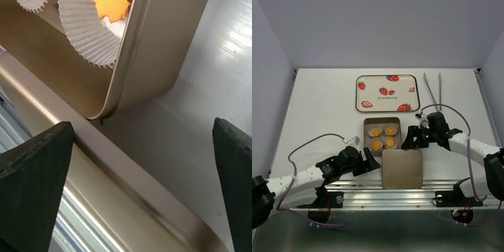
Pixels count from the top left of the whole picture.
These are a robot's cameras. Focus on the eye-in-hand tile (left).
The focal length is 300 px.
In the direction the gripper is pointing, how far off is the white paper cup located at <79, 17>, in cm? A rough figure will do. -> 8 centimeters
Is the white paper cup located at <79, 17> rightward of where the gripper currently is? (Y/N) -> N
